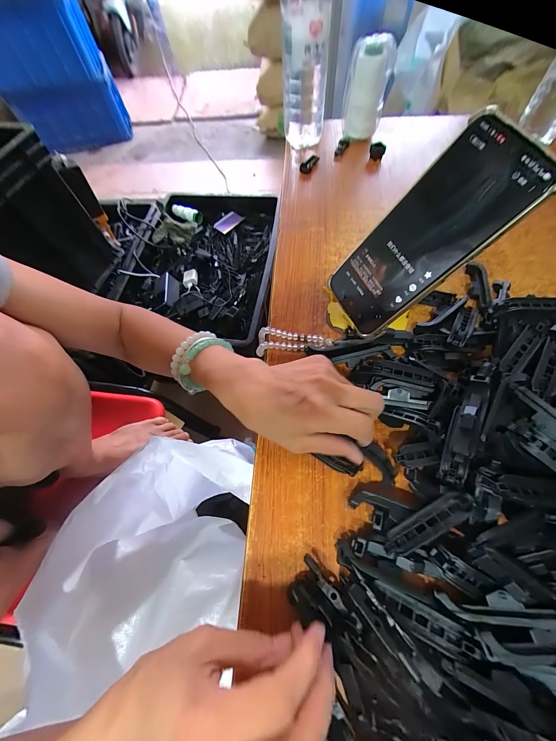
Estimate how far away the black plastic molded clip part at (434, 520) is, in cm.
19.9
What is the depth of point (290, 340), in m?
0.298
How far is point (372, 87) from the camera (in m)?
0.416
